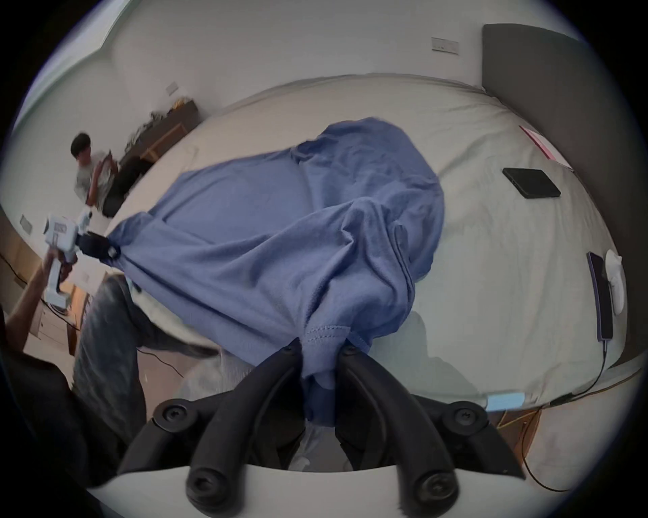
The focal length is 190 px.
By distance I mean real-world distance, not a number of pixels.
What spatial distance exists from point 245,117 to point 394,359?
1005mm

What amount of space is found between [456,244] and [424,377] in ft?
0.48

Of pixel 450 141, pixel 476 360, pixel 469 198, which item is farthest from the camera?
pixel 450 141

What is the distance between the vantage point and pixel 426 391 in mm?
127

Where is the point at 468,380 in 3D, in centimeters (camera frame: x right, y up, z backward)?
(13.2, -11.1, -11.8)

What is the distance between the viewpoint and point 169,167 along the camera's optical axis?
615mm

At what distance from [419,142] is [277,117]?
0.50 metres

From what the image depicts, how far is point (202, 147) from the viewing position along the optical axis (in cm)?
59.0

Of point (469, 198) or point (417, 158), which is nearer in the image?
point (469, 198)

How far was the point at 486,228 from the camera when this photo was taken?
0.616ft

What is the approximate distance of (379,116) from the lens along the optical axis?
39.9cm

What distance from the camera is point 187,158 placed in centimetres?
57.2

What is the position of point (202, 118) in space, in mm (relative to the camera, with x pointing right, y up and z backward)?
(-1157, 1346, -1250)

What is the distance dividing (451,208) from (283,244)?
218mm

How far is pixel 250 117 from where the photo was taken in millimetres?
650

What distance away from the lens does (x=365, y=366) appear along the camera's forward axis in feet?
0.24

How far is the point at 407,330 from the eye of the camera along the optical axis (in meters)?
0.16

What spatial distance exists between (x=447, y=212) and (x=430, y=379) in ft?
0.65

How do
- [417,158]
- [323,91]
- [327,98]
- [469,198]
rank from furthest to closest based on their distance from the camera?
[323,91], [327,98], [417,158], [469,198]

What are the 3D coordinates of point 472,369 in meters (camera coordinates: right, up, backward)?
(0.137, -0.101, -0.123)

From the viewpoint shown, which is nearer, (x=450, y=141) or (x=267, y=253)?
(x=267, y=253)

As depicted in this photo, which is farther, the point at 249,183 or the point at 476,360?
the point at 249,183

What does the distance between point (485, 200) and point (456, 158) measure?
11.1 centimetres
